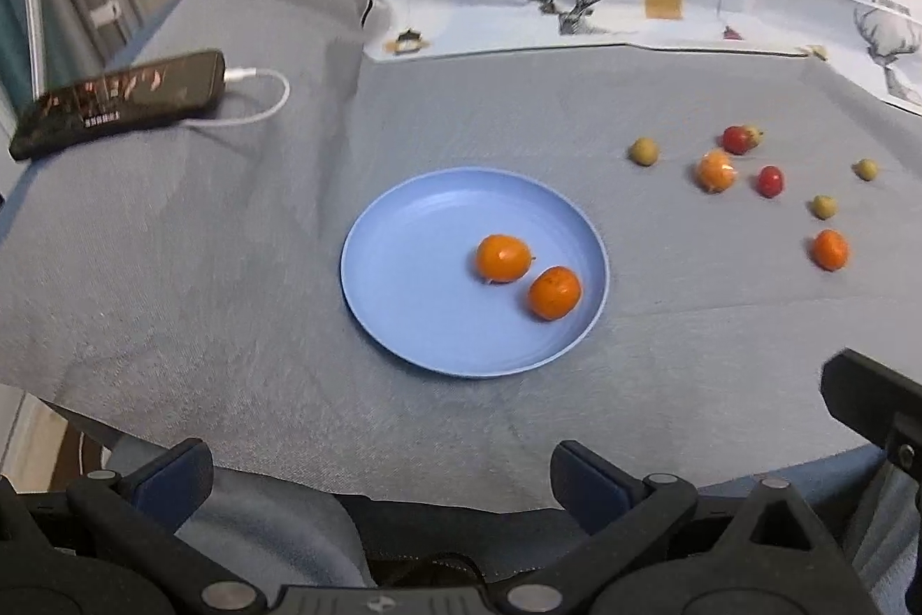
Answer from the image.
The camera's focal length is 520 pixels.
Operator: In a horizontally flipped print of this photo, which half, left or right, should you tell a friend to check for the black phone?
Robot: Right
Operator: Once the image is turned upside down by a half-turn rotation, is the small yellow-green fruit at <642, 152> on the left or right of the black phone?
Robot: Left
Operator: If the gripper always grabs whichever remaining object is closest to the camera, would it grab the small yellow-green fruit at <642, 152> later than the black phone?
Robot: Yes
